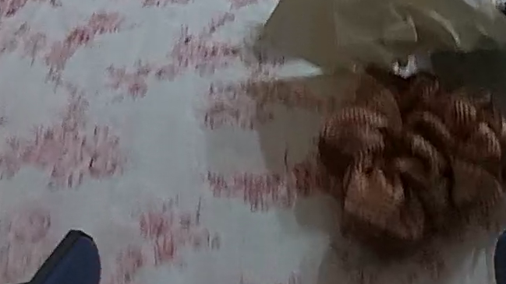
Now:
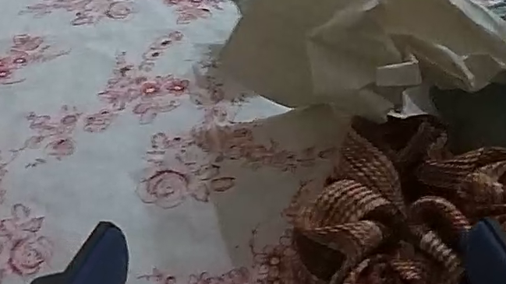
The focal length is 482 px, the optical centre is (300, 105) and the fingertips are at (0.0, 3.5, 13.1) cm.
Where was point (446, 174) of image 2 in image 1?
[436, 107]
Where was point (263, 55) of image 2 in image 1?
[300, 25]
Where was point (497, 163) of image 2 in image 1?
[475, 98]
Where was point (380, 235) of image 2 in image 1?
[382, 142]
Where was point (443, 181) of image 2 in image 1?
[431, 108]
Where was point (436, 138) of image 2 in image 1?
[430, 85]
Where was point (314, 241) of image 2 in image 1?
[332, 145]
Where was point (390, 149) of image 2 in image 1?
[393, 87]
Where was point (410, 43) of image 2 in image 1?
[410, 11]
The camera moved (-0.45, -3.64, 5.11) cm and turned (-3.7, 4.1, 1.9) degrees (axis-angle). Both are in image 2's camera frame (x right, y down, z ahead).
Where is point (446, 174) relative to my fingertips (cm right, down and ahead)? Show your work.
In image 1: (436, 107)
Lens distortion: small
Without the rotation = (436, 107) rotated by (3.7, -4.1, -1.9) degrees = (399, 72)
Parallax in y = 72 - 174 = -102 px
Pixels from centre = 72 - 105 = -33 px
Depth = (focal length * move down - pixels from centre * move ahead) / parallax = (482 * (-3.64) - (-33) * 5.11) / (-102) = (-1754.48 - (-168.63)) / (-102) = -1585.85 / (-102) = 15.5 cm
Right of the camera ~ 4.9 cm
Down from the camera ~ 2.3 cm
Offset = (right, down, depth) - fingertips = (4.9, 2.3, 15.5) - (0.0, 3.5, 13.1) = (4.9, -1.2, 2.4) cm
Between the fingers? no
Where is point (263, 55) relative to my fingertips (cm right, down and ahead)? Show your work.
In image 1: (300, 25)
Lens distortion: small
Without the rotation = (300, 25) rotated by (3.7, -4.1, -1.9) degrees = (262, -7)
Parallax in y = -7 - 55 = -62 px
Pixels from centre = -7 - 105 = -112 px
Depth = (focal length * move down - pixels from centre * move ahead) / parallax = (482 * (-3.64) - (-112) * 5.11) / (-62) = (-1754.48 - (-572.32)) / (-62) = -1182.16 / (-62) = 19.1 cm
Right of the camera = (x - centre x) * depth / focal length = (263 - 300) * 19.1 / 482 = -1.5 cm
Down from the camera = (y - centre y) * depth / focal length = (55 - 105) * 19.1 / 482 = -2.0 cm
Offset = (right, down, depth) - fingertips = (-1.5, -2.0, 19.1) - (0.0, 3.5, 13.1) = (-1.5, -5.5, 6.0) cm
Between the fingers? no
